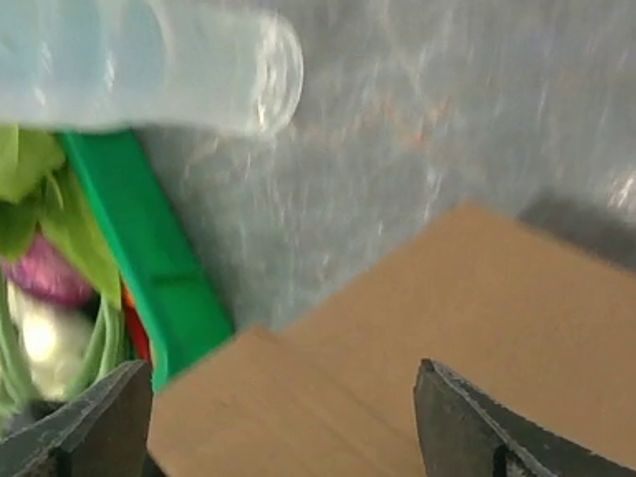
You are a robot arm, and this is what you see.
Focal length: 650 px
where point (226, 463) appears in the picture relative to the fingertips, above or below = below
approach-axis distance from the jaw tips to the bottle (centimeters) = 14.2
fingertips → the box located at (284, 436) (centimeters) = 2.9
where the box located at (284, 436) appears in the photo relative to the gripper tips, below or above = below
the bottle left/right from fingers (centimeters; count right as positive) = -9.6
